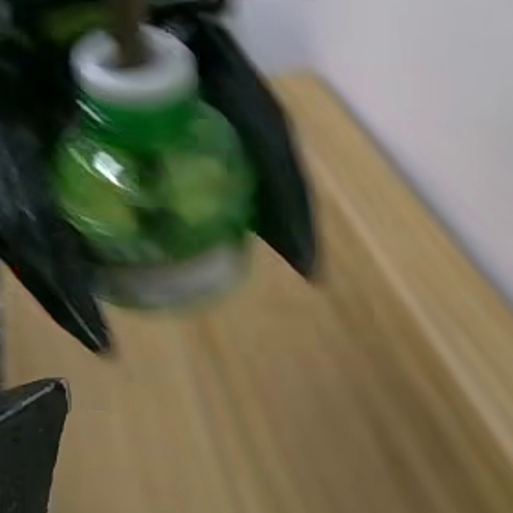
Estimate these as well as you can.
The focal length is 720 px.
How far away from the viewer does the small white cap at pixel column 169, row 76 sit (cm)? around 14.3 centimetres
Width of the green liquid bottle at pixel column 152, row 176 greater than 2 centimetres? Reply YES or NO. YES
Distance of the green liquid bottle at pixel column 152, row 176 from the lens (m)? around 0.150 metres
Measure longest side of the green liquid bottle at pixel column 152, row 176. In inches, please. around 2.4 inches
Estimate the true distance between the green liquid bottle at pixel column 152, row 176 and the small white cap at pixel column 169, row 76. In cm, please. around 2.0 centimetres
